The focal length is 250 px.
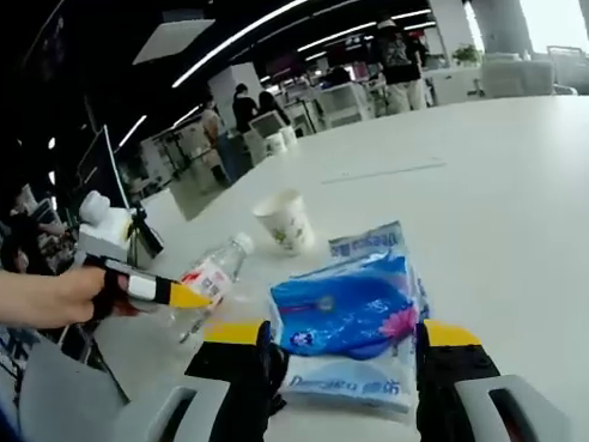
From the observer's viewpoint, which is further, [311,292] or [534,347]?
[311,292]

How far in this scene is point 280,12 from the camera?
3122mm

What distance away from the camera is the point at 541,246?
0.568 feet

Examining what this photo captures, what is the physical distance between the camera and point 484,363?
0.058m

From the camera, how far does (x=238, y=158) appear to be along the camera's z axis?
3886 millimetres

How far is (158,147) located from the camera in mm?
4946

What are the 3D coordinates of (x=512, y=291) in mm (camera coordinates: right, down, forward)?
(196, 69, 161)

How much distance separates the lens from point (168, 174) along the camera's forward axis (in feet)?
16.858

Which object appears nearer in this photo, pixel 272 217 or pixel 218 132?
pixel 272 217

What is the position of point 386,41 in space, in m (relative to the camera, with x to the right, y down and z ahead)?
(0.790, -1.718, 1.844)

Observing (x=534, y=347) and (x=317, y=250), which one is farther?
(x=317, y=250)

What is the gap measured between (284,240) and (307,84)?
11.402ft

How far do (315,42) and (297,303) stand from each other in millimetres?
5790

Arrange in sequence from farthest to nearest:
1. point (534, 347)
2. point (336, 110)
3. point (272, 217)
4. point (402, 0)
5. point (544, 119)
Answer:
1. point (402, 0)
2. point (336, 110)
3. point (544, 119)
4. point (272, 217)
5. point (534, 347)

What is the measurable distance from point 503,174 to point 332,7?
5.263 meters

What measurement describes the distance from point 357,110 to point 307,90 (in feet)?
3.708

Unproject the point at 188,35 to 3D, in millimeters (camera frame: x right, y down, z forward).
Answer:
(-1570, -2422, 2513)

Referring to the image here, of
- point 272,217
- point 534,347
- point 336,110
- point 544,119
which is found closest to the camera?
point 534,347

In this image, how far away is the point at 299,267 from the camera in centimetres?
34.8

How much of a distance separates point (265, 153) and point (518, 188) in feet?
10.350

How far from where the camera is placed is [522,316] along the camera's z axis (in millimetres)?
138

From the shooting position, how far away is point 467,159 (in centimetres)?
39.3

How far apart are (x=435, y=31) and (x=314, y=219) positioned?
5.854m
